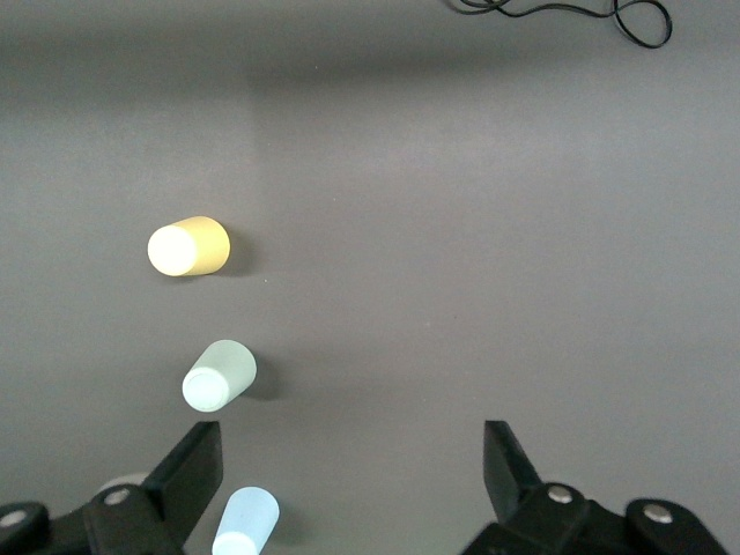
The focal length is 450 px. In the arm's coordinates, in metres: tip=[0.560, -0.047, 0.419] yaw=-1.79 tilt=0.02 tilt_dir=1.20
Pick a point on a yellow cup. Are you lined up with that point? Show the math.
Yellow cup: at (189, 248)
Spot straight below the gripper: (367, 287)
Gap right in the picture ~ -0.199 m
Gap up in the picture ~ 0.057 m
Picture right, in the arm's axes = (cos(yaw), sin(yaw)) = (cos(-1.79), sin(-1.79)) = (-0.217, -0.976)
Picture up, in the arm's axes = (-sin(yaw), cos(yaw)) = (0.976, -0.217)
Move = gap right * picture right + gap up * picture up = -0.199 * (-0.217, -0.976) + 0.057 * (0.976, -0.217) = (0.099, 0.182) m
New position = tip + move = (0.560, -0.047) + (0.099, 0.182) = (0.659, 0.135) m
Distance to move = sqrt(0.099**2 + 0.182**2) = 0.207 m
Lined up (within 0.02 m)? 0.207 >= 0.02, so no
